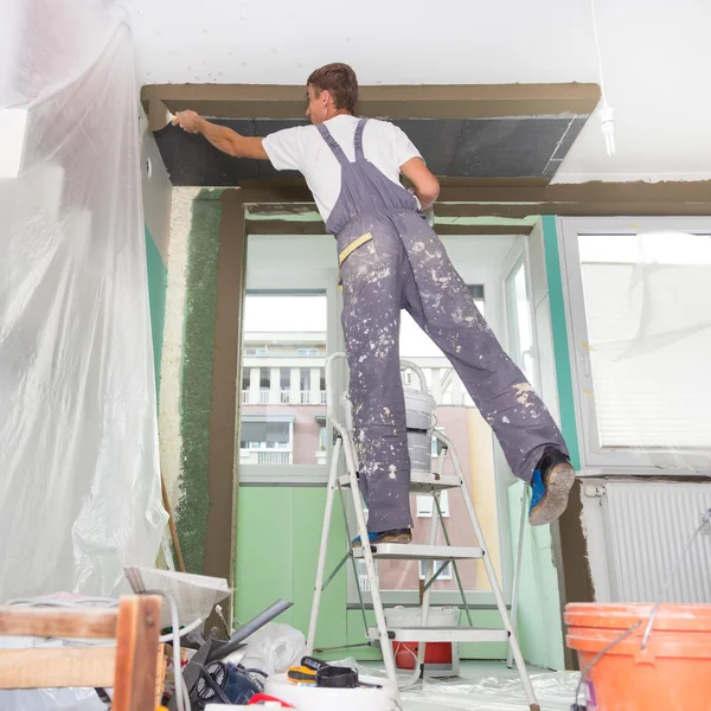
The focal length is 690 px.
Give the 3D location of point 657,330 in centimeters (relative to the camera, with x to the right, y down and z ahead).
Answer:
(129, -11, 296)

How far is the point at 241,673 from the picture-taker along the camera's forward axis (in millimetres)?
1256

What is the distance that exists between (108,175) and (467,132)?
1517 mm

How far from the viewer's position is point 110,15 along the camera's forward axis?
6.29 ft

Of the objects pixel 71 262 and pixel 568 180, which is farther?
pixel 568 180

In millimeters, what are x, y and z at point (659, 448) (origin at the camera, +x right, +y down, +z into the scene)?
(1234, 378, 2805)

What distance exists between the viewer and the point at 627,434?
284cm

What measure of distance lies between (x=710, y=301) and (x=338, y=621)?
2104mm

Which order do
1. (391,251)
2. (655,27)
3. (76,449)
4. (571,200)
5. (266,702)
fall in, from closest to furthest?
(266,702) < (76,449) < (391,251) < (655,27) < (571,200)

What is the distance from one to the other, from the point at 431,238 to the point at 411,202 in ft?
0.50

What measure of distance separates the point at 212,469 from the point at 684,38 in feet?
7.49

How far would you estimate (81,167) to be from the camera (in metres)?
1.57

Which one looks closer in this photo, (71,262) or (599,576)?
(71,262)

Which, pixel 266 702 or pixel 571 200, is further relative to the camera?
pixel 571 200

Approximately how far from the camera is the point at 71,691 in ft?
2.88

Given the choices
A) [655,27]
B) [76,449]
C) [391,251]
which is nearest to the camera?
[76,449]

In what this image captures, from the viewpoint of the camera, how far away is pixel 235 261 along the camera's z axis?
9.73ft

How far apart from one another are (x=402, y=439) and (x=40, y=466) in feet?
2.93

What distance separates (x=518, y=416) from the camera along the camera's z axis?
1.75 m

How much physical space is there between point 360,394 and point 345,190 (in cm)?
62

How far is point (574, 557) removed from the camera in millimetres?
2660

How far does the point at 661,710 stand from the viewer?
1074mm

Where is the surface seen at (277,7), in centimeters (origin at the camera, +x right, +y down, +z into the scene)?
(-25, -112, 222)
